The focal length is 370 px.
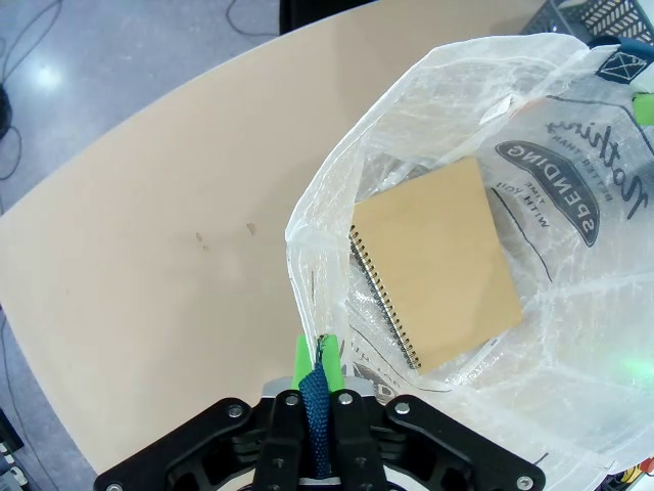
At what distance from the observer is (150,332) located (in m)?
0.388

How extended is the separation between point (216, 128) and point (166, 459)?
1.236ft

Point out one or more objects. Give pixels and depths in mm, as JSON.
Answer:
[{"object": "tan spiral notebook", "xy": [439, 261], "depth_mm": 293}]

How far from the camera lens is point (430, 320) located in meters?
0.297

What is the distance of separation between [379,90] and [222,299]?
0.978 feet

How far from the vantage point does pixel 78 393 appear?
38.1 centimetres

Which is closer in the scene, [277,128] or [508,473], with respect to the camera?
[508,473]

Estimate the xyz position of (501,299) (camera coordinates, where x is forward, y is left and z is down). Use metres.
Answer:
(0.301, -0.155, 0.043)

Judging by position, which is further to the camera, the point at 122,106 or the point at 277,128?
the point at 122,106

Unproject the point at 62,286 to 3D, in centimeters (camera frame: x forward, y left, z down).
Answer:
(37.8, 32.8, 4.5)

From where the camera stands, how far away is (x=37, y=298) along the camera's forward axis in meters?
0.374

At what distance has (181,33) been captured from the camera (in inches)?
50.16

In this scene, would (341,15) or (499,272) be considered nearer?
(499,272)

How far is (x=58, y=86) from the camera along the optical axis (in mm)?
1242

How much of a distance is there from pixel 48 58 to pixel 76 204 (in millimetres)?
1583

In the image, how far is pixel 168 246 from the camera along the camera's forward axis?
1.273 feet

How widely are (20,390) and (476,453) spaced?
6.851 ft

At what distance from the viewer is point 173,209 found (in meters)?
0.388
